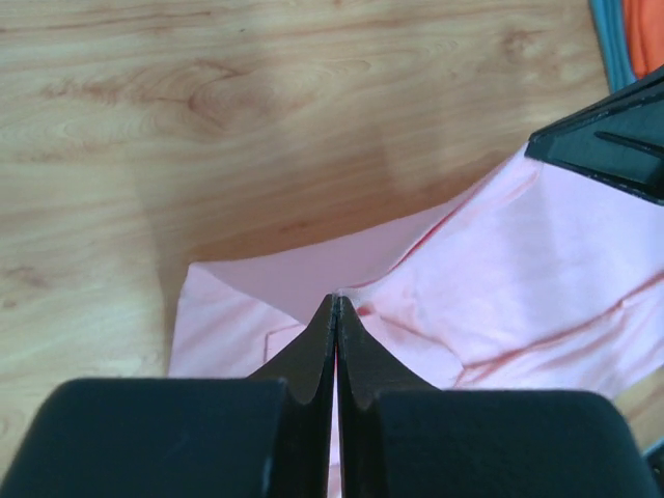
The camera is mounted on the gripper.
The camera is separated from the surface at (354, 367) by 8.5 cm.
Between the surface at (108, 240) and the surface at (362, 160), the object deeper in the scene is the surface at (362, 160).
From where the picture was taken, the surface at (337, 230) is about 34.3 cm away.
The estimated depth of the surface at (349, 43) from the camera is 33.0 cm.
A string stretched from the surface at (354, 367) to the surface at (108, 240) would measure 25.3 cm.
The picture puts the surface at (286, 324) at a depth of 32.6 cm.
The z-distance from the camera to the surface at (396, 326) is 37.3 cm.
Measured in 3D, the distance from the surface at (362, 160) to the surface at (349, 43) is 9.5 cm.
